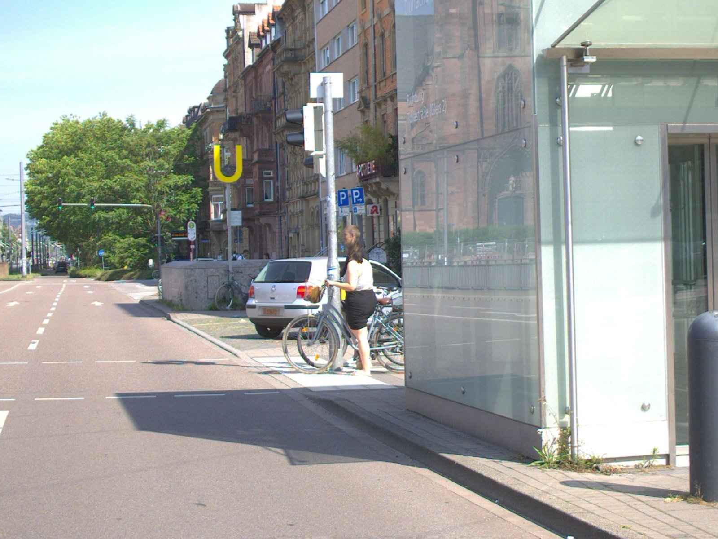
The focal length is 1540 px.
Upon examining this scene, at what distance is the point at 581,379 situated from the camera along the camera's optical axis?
953 centimetres

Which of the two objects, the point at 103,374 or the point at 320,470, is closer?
the point at 320,470

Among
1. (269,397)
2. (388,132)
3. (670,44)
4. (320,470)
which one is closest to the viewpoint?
(670,44)

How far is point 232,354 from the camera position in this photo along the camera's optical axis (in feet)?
75.1

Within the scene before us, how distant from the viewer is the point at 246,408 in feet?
46.9

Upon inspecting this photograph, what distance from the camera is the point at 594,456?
9443 mm

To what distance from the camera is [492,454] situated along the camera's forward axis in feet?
33.7

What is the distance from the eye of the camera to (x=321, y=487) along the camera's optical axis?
9.72 m

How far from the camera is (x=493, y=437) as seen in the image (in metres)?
10.8

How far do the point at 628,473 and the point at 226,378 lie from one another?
901 cm

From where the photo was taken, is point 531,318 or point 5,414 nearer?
point 531,318

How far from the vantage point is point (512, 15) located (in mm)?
10009

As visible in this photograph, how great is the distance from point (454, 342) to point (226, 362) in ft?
31.2

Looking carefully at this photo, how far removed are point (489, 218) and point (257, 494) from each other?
2610 millimetres

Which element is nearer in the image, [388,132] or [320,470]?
[320,470]

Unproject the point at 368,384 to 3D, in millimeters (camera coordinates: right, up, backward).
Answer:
(107, -1245, -16796)

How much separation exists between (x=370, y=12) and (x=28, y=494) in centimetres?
6787

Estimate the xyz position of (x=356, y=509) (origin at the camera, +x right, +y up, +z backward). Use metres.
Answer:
(-0.01, -1.37, -8.84)

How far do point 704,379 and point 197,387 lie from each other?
9289 mm

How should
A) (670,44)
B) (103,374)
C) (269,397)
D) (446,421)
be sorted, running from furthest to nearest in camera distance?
(103,374)
(269,397)
(446,421)
(670,44)

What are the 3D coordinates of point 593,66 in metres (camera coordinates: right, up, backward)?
(1.44, 1.24, -9.43)

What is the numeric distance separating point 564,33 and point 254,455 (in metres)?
3.91

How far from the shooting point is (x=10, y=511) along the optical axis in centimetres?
904
